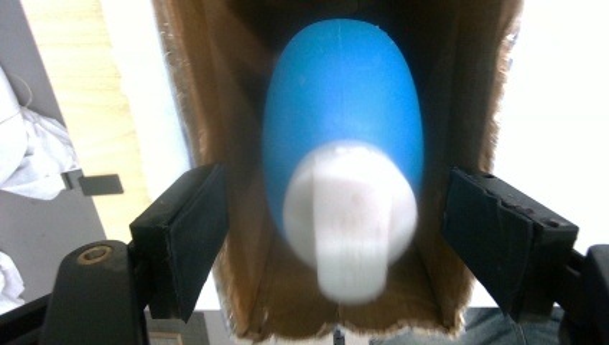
Question: Distance of the white cap from the lens in centimetres? Number only. Write 'unknown' for anything that's not in the picture.
Answer: 6.7

Question: I need the actual distance from the spot at (208, 224) to the spot at (13, 253), not the on-screen one. Report lengths in centimetres. Number only.
Answer: 152.1

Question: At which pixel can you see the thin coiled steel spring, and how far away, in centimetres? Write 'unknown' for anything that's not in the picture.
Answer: unknown

Question: For my depth test, please say which of the blue bottle seen at (343, 122) and the spot at (249, 309) is the farther object. Write 'unknown' for anything that's not in the picture.
Answer: spot at (249, 309)

